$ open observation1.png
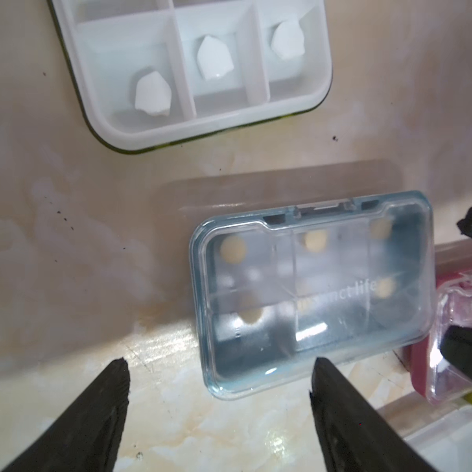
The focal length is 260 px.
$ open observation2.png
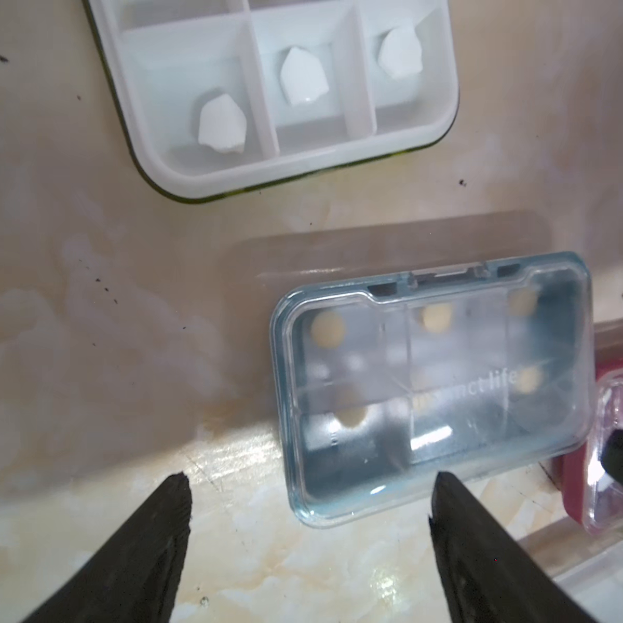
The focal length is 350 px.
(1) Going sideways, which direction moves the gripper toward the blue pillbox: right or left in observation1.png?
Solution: right
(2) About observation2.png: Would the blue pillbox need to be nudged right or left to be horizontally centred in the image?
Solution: left
